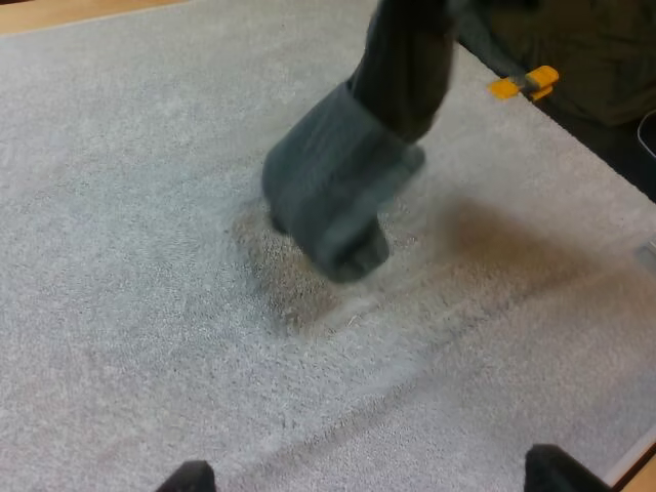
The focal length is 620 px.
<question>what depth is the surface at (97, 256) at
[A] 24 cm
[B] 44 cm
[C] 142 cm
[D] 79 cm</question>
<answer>[B] 44 cm</answer>
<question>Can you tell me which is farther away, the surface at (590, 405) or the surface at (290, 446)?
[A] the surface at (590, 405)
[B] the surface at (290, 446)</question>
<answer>[A] the surface at (590, 405)</answer>
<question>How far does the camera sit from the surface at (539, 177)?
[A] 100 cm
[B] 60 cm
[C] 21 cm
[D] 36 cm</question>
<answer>[B] 60 cm</answer>
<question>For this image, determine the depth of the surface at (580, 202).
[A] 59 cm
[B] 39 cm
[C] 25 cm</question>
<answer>[A] 59 cm</answer>
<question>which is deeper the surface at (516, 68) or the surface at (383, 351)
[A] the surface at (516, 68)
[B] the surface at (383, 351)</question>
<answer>[A] the surface at (516, 68)</answer>
